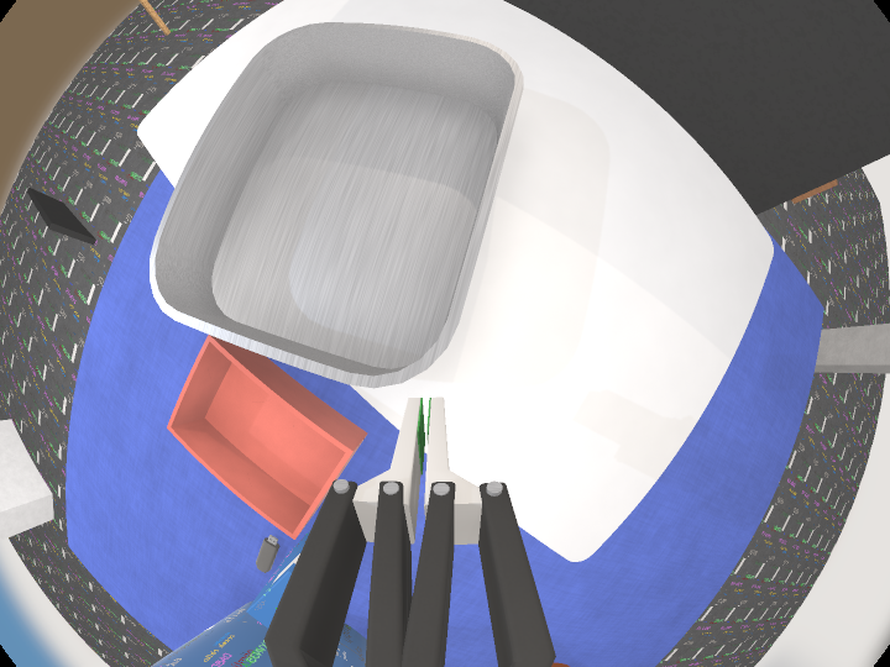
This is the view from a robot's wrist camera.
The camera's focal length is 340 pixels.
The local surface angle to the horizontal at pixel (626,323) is 0 deg.
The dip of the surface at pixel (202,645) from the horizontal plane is 79 deg.
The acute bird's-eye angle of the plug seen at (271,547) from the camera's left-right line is 63 deg.
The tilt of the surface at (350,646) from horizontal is 77 deg.
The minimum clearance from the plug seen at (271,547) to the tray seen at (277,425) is 1.8 in.
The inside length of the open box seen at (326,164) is 9.2 in.
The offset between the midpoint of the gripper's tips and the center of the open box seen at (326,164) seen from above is 6.3 in.
